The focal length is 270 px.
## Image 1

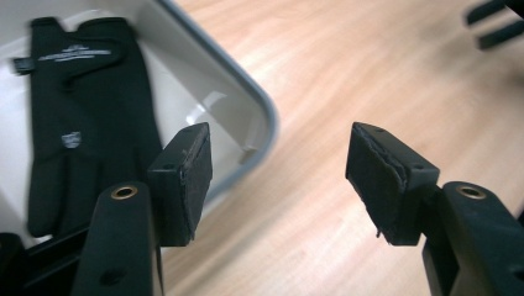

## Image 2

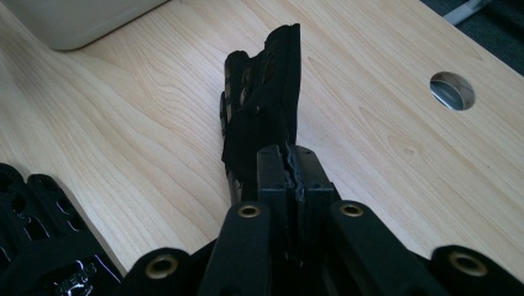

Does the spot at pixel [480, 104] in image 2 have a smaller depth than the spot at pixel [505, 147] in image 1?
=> Yep.
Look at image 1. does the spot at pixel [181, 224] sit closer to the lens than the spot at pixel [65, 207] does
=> Yep.
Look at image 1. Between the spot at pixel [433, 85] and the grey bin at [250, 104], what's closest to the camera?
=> grey bin at [250, 104]
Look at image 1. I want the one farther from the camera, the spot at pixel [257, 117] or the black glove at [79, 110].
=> black glove at [79, 110]
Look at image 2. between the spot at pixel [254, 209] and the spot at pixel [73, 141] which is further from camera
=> spot at pixel [73, 141]
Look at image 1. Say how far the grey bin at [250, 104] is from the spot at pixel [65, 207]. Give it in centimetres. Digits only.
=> 17.1
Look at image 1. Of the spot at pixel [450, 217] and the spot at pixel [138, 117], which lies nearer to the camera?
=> spot at pixel [450, 217]
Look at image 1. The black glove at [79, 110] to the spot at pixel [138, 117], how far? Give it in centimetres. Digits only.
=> 5.2
